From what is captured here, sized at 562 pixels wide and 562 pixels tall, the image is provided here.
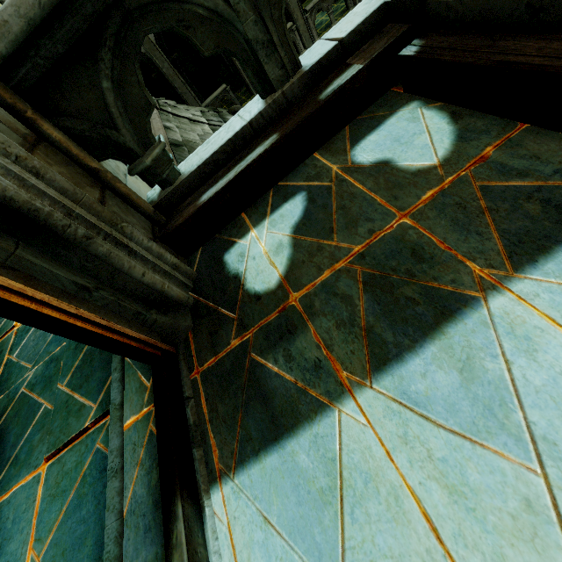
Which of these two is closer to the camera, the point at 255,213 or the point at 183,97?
the point at 255,213

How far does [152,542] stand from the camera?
107 cm

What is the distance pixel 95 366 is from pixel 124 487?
44.2 inches

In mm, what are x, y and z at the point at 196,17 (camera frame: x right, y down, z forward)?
(-428, -1334, 1421)

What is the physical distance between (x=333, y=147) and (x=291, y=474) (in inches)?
66.8

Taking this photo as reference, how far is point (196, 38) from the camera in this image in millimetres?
1473

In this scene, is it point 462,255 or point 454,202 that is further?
point 454,202

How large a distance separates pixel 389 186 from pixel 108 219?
4.50 feet

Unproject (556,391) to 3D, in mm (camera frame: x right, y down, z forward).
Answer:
(711, 285, 726)

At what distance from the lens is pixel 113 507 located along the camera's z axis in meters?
1.23

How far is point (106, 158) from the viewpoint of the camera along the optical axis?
65.3 inches

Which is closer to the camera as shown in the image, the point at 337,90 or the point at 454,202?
the point at 454,202

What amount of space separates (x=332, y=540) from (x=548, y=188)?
1337 millimetres

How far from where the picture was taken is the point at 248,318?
139 cm

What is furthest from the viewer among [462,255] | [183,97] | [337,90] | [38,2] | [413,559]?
[183,97]

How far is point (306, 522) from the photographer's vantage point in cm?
85

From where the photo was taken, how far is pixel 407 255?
44.3 inches

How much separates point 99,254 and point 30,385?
221 cm

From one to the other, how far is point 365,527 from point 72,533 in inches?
64.6

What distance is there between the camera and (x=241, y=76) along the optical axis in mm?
13477

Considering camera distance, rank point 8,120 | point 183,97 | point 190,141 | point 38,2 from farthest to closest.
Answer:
point 183,97, point 190,141, point 8,120, point 38,2

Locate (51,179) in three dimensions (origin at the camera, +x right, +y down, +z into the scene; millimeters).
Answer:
(-965, -426, 1181)

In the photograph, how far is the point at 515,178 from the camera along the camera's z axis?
41.6 inches
